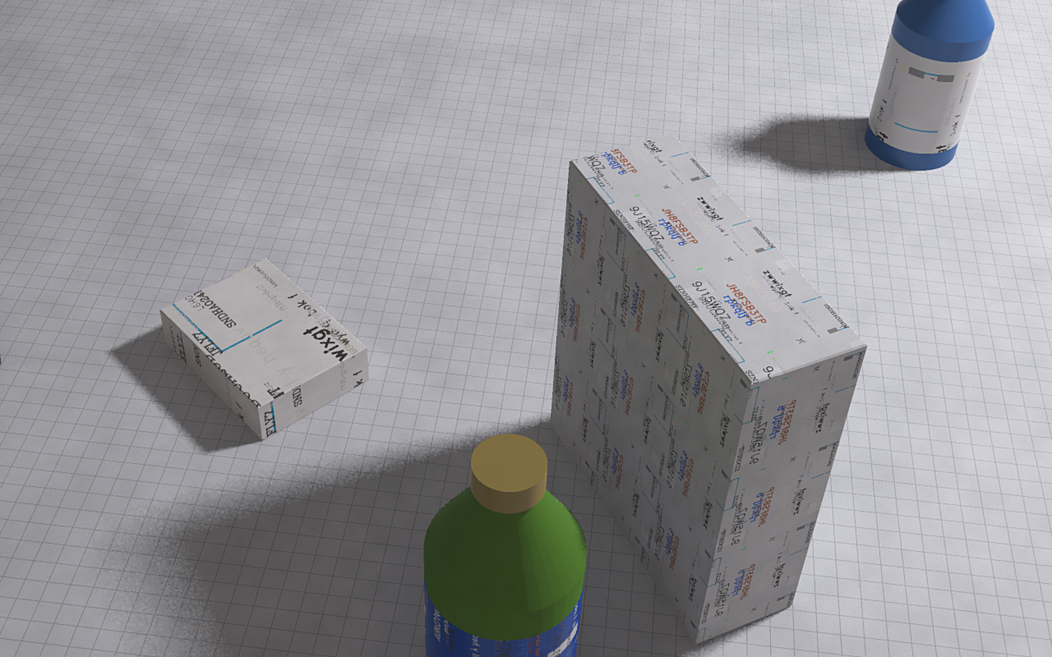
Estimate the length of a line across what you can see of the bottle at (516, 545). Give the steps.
Actual size: about 6.7 cm
Edge pixels: (424, 545), (586, 545)
Apparent size = 586 - 424 = 162 px
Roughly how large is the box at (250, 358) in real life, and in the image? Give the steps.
Actual size: about 8.0 cm
Edge pixels: (216, 393), (311, 298)
Apparent size = sqrt((311 - 216)^2 + (393 - 298)^2) = 134 px
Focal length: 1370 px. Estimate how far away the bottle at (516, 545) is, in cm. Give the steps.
Depth = focal length * actual size / apparent size = 1370 * 6.7 / 162 = 56.7 cm
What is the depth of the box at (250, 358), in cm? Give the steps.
Depth = focal length * actual size / apparent size = 1370 * 8.0 / 134 = 81.8 cm
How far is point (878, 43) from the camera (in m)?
1.106
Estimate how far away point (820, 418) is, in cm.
59.7
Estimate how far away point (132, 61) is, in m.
1.046
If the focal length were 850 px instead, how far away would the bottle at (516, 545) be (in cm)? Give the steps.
Depth = focal length * actual size / apparent size = 850 * 6.7 / 162 = 35.2 cm
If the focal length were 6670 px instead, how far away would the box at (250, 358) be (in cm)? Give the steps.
Depth = focal length * actual size / apparent size = 6670 * 8.0 / 134 = 398.2 cm
